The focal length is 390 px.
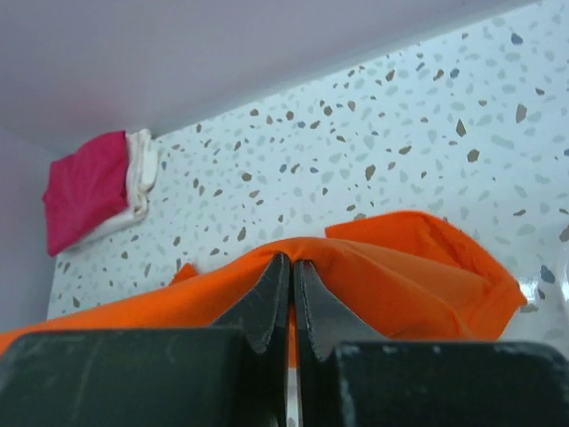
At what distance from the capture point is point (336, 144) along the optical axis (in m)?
0.61

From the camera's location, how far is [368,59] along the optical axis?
631 mm

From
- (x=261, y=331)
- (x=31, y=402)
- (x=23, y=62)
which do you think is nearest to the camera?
(x=31, y=402)

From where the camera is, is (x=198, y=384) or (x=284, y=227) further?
(x=284, y=227)

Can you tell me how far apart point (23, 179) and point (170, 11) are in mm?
552

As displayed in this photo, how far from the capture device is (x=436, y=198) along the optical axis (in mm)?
513

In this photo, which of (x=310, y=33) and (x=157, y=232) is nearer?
(x=310, y=33)

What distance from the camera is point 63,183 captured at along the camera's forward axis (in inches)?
32.11

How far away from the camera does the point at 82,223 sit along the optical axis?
2.467 feet

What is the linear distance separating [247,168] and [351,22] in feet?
0.94

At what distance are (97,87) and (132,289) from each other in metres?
0.38

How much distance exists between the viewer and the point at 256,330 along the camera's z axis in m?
0.08

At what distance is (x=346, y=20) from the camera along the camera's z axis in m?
0.58

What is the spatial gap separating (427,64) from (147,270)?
588mm

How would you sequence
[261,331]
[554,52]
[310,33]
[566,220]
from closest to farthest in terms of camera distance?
[261,331] < [566,220] < [554,52] < [310,33]

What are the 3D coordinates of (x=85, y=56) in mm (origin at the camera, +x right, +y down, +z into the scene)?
(-327, -258, 646)

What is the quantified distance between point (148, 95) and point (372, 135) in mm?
433

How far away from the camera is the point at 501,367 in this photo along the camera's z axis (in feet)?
0.10

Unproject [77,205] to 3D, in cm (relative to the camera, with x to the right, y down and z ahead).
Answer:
(-40.4, -1.6, 76.8)

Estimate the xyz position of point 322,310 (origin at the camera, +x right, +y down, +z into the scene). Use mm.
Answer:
(9, 22, 89)

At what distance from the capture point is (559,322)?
41.1 cm

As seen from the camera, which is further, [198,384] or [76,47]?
[76,47]

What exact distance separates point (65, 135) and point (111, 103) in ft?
0.60
